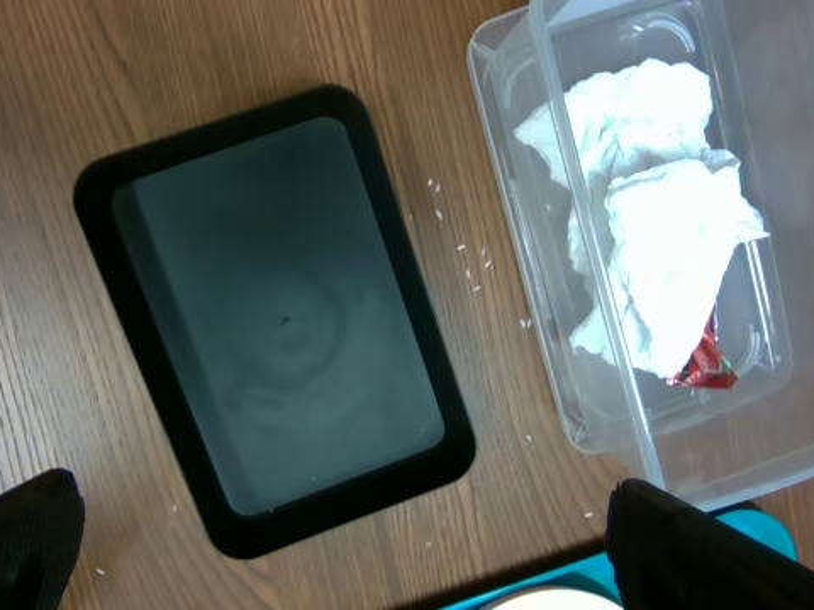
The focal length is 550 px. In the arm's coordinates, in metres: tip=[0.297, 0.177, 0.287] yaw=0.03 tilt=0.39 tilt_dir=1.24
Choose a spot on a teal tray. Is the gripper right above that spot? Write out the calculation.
Teal tray: pixel (585, 575)
Spot straight below the gripper: (286, 315)
Gap right in the image ≈ 0.232 m
Gap up in the image ≈ -0.205 m
Image right, in the arm's axes = (cos(yaw), sin(yaw)) = (cos(0.03), sin(0.03)) = (1.000, 0.030)
Image up, in the arm's axes = (-sin(yaw), cos(yaw)) = (-0.030, 1.000)
Move = gap right × image right + gap up × image up = 0.232 × (1.000, 0.030) + (-0.205) × (-0.030, 1.000) = (0.238, -0.198) m
Goal = tip + move = (0.297, 0.177) + (0.238, -0.198) = (0.535, -0.021) m
Distance to move = √(0.238² + (-0.198)²) = 0.310 m
Lined up (within 0.02 m)? 0.310 ≥ 0.02, so no
